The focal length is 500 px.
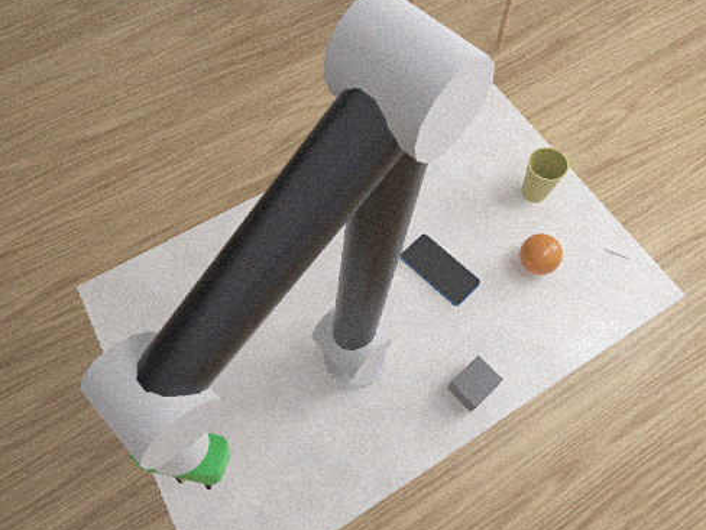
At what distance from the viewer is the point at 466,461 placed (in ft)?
4.716

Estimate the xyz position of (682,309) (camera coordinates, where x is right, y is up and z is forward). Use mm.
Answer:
(1093, -146, 1584)

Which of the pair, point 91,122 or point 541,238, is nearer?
point 541,238

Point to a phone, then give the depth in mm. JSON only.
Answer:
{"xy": [440, 270], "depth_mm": 987}

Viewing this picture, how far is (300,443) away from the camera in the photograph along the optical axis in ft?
2.875

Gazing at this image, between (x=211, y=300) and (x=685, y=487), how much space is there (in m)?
1.560

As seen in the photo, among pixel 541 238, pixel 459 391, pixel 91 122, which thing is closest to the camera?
pixel 459 391

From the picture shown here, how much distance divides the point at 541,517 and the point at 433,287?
0.863 m

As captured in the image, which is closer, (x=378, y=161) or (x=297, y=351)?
(x=378, y=161)

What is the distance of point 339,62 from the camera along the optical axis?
1.232ft

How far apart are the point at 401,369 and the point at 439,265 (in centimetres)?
22.4

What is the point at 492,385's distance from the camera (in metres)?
0.838

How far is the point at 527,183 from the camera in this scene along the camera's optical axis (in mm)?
1004

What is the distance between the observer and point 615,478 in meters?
1.391

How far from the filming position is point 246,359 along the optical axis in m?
0.945

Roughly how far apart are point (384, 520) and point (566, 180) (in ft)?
3.405

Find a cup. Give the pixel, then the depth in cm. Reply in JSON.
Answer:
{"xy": [544, 167], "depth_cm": 102.3}

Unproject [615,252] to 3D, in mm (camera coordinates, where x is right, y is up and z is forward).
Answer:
(536, 25, 985)

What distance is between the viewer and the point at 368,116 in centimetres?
37.2

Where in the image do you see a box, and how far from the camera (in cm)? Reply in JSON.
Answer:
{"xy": [475, 383], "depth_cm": 84.2}
